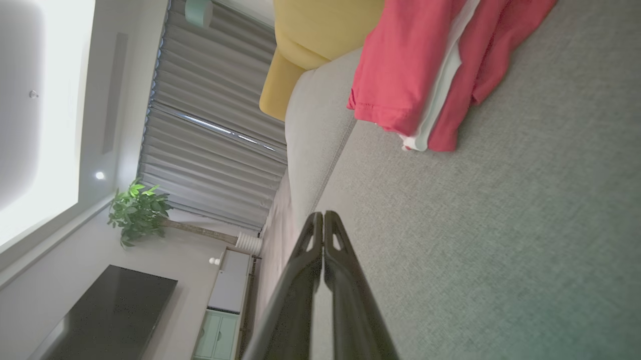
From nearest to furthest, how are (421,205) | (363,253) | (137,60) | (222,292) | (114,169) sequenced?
(421,205) → (363,253) → (222,292) → (137,60) → (114,169)

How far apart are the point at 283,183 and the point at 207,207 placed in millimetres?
1375

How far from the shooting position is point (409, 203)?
199mm

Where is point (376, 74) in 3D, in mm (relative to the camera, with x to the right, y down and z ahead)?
(53, -120, 235)

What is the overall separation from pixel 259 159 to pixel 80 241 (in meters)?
2.372

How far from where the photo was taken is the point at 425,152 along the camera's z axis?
0.662 ft

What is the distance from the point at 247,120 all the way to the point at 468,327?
3764 mm

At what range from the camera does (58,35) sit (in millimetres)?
2015

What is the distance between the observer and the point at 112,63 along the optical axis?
268.3 cm

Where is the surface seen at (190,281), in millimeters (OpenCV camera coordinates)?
(-1550, 972, 2891)

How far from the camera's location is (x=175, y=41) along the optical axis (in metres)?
2.996

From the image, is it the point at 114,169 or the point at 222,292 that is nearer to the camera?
the point at 222,292

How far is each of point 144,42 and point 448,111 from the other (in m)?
4.012

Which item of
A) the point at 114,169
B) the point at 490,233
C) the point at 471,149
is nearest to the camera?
the point at 490,233

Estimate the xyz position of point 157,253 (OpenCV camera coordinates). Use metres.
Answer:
(-2.039, 0.674, 3.035)

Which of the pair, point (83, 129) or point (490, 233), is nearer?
point (490, 233)

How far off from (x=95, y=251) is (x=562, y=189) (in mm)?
3747

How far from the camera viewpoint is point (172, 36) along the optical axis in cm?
297.1

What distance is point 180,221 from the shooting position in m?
3.466

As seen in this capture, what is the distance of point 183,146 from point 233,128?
30.87 inches

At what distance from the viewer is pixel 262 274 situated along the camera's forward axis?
2.876 metres

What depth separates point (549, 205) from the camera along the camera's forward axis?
0.114m

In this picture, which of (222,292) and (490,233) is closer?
(490,233)
